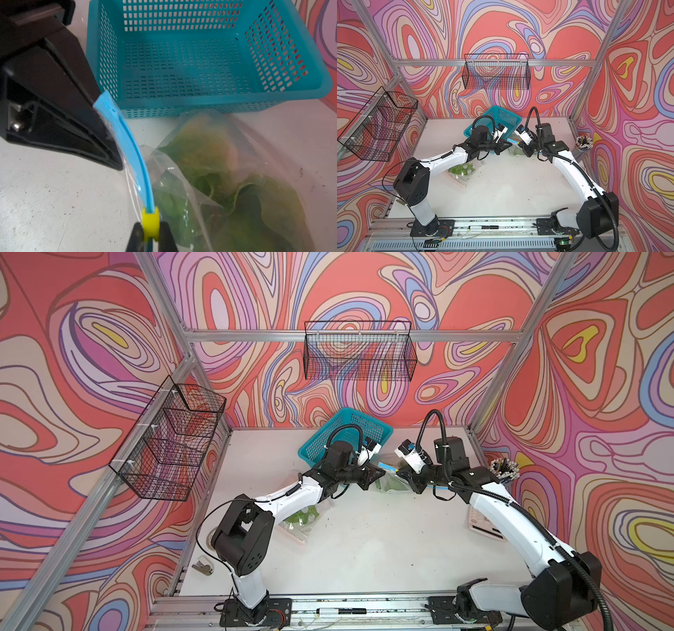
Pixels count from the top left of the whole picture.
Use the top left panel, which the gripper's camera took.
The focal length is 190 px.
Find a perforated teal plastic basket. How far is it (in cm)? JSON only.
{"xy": [180, 103], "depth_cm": 26.8}
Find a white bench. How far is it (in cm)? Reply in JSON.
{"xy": [4, 220], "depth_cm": 28.7}
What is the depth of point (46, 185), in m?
0.309
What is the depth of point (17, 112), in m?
0.114
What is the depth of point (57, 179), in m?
0.313
